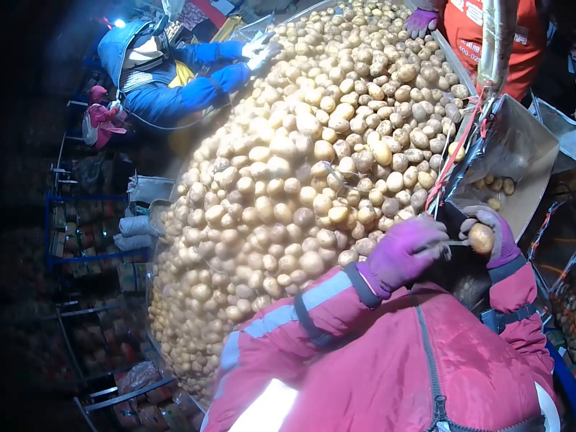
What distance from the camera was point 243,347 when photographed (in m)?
0.28

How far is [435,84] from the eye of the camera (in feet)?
1.47

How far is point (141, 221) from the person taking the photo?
2.60 metres

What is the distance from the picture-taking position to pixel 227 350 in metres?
0.28

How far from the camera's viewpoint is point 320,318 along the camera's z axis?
28.7 centimetres

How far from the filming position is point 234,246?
58.3cm

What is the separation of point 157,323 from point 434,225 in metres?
1.09

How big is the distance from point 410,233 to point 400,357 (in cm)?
17.1

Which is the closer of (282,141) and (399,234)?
(399,234)

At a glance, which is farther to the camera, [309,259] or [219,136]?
[219,136]

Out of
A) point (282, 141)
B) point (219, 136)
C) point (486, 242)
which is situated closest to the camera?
point (486, 242)

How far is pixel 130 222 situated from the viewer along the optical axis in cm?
249.6

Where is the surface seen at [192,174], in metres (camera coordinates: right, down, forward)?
(-0.292, -0.127, 0.626)

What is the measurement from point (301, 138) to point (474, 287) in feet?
2.87

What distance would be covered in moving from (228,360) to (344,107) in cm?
59.7

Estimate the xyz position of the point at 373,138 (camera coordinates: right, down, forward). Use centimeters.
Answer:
(20.3, -19.0, 48.2)

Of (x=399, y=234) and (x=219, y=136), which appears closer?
(x=399, y=234)

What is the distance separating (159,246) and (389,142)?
3.770ft

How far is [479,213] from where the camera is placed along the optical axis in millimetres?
283

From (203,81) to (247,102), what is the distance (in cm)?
17.4

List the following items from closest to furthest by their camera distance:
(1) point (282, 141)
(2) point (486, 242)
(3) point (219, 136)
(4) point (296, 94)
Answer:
(2) point (486, 242) → (1) point (282, 141) → (4) point (296, 94) → (3) point (219, 136)

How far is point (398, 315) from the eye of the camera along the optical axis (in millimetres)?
279

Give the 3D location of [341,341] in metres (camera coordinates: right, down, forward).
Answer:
(0.079, 0.193, 0.292)
